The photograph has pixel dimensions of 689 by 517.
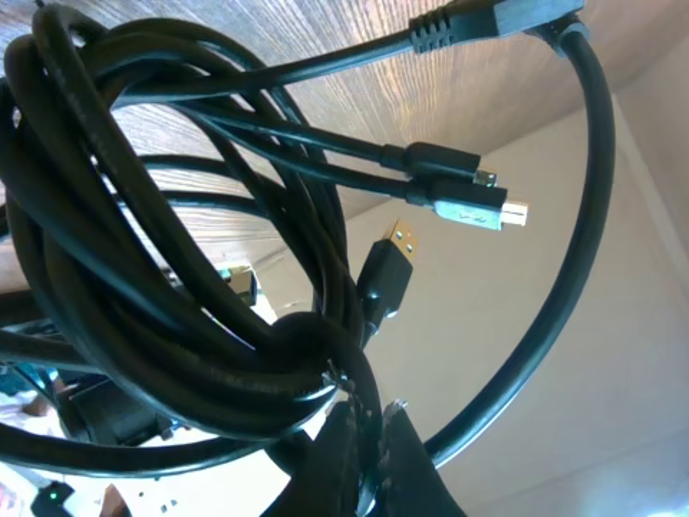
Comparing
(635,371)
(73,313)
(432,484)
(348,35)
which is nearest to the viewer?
(432,484)

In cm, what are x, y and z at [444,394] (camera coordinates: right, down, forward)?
(20.7, 28.0, 94.8)

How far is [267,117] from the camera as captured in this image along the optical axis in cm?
13.3

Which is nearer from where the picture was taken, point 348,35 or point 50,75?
point 50,75

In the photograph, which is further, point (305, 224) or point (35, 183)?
point (305, 224)

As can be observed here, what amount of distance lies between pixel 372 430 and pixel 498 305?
877 millimetres

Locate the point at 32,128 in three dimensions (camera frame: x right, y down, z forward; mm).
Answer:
(-53, -22, 82)

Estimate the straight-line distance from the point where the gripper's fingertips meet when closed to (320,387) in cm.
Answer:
1.2

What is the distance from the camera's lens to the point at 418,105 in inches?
14.78

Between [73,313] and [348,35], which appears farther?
[348,35]

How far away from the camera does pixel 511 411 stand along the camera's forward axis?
925 millimetres

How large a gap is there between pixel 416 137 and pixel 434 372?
1.953ft

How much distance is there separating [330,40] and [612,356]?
35.24 inches

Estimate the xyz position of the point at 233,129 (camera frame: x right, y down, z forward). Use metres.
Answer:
(-0.031, -0.037, 0.135)

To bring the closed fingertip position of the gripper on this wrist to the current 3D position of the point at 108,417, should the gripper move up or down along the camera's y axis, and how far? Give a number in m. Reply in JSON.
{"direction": "down", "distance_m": 0.113}

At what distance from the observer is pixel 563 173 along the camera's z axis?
86.3 cm

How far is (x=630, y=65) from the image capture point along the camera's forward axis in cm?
60.4

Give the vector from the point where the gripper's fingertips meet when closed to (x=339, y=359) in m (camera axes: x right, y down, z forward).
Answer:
(-0.006, -0.013, 0.004)

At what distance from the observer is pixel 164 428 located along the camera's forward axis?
0.469 meters

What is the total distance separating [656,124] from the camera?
2.459ft

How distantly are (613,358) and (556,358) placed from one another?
10.8cm

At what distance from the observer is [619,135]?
33.11 inches

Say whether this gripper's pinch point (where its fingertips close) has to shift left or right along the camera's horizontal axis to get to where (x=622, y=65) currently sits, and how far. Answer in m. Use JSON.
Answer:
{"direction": "right", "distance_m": 0.355}

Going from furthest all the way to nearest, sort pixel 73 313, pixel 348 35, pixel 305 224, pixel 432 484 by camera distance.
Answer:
1. pixel 348 35
2. pixel 305 224
3. pixel 73 313
4. pixel 432 484

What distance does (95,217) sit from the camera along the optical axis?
8.1cm

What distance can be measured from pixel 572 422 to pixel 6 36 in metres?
1.024

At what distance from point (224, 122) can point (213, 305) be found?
6.4cm
